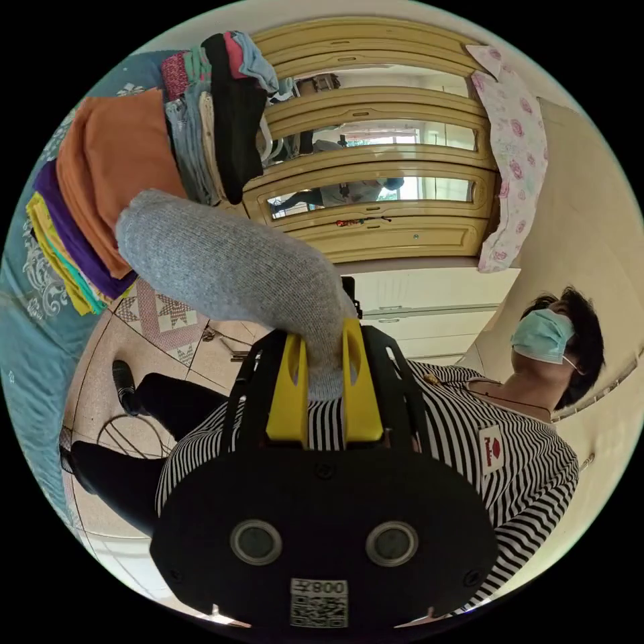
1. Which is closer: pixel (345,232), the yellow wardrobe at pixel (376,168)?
yellow wardrobe at pixel (376,168)
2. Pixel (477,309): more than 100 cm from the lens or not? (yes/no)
yes
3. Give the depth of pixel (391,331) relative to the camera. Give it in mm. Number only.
2196
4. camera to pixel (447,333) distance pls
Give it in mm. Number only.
2156
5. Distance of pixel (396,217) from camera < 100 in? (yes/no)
yes
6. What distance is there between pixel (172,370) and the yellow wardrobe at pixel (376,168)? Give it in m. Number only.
1.820
